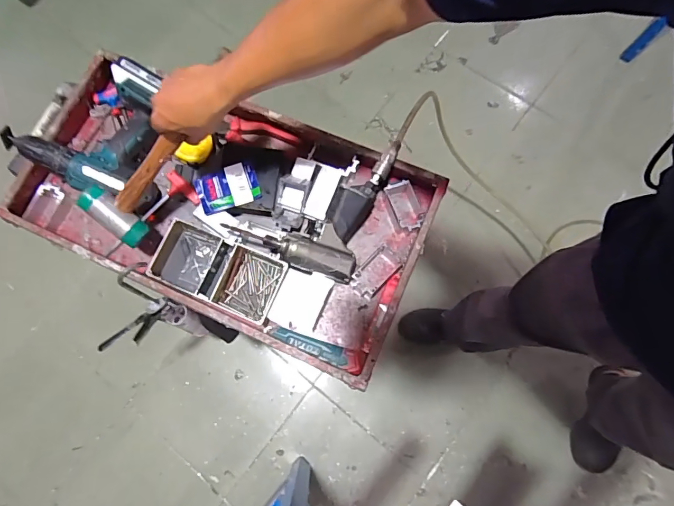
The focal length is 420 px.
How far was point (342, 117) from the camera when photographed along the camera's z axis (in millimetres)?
1495

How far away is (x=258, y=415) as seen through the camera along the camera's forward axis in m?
1.231

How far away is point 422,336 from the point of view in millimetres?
1240

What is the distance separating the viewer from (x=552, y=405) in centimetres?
127.5

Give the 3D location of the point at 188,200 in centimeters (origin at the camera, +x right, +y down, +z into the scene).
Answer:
(-26.3, -9.2, 72.0)

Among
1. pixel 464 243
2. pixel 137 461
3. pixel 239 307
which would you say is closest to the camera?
pixel 239 307

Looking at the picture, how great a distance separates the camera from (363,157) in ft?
2.306

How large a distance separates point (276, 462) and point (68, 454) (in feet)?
1.970

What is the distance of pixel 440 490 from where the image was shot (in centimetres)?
120.8

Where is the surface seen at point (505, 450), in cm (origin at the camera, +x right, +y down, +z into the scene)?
(46.8, 55.5, 124.3)

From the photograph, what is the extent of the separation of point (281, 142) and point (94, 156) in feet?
1.032

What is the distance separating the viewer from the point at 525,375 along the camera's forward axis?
1293mm

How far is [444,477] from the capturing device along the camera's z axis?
121.7 cm

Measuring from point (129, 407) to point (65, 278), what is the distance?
1.539 feet

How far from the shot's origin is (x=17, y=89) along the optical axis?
4.857 ft

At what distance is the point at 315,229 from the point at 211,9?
1444 mm

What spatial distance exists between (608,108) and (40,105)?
79.83 inches

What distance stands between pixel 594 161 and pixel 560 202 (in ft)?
0.559

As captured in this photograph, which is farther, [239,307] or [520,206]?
[520,206]

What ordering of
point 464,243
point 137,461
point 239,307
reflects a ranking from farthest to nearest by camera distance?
point 464,243
point 137,461
point 239,307

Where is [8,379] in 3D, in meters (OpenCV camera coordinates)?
(-0.974, 0.376, 1.157)

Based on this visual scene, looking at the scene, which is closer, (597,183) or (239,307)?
(239,307)

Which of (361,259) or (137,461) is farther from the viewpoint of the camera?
(137,461)
